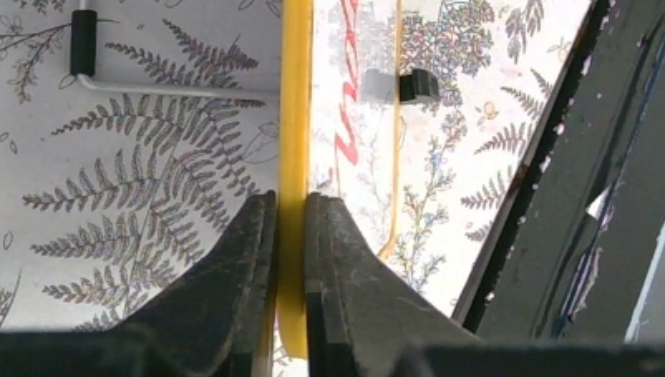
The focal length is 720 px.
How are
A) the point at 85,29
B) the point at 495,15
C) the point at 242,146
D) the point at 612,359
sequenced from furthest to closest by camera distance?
the point at 495,15, the point at 242,146, the point at 85,29, the point at 612,359

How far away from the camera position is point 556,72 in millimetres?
443

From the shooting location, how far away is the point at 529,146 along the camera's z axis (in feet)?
1.420

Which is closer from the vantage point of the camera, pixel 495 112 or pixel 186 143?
pixel 186 143

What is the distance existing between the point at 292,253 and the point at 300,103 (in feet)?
0.115

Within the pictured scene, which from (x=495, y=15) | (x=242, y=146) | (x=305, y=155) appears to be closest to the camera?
(x=305, y=155)

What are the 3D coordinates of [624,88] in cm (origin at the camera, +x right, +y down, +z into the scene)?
(19.5, -6.7, 47.7)

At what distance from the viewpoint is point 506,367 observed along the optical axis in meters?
0.034

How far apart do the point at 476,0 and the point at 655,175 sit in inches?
7.53

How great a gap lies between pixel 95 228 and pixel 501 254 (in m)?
0.235

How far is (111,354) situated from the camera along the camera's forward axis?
34 mm

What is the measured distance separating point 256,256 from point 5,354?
69mm

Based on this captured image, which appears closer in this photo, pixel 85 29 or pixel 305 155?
pixel 305 155

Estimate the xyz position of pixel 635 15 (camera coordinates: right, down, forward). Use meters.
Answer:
(0.207, -0.118, 0.482)

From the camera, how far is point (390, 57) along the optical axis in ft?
1.219

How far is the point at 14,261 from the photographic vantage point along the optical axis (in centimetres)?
28.0

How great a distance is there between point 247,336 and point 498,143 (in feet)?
1.181

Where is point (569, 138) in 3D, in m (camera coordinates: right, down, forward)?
(0.148, -0.032, 0.450)

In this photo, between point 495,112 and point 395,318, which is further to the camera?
point 495,112

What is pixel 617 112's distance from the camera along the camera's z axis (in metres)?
0.475

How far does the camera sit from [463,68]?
0.403 metres

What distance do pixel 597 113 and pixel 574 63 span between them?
0.037 m

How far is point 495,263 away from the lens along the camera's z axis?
42.0cm
